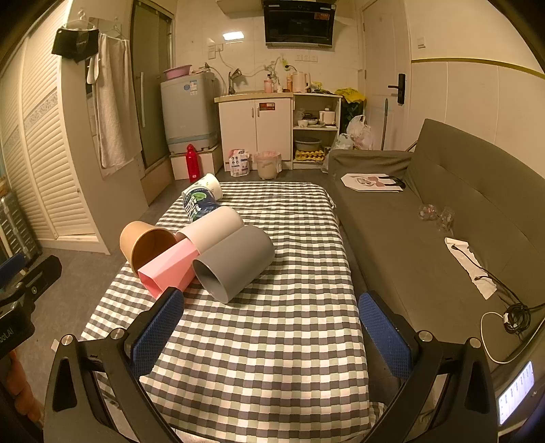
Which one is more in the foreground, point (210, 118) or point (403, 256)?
point (403, 256)

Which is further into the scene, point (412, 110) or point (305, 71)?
point (305, 71)

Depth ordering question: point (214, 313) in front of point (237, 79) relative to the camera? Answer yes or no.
Yes.

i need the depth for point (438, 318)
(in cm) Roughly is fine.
41

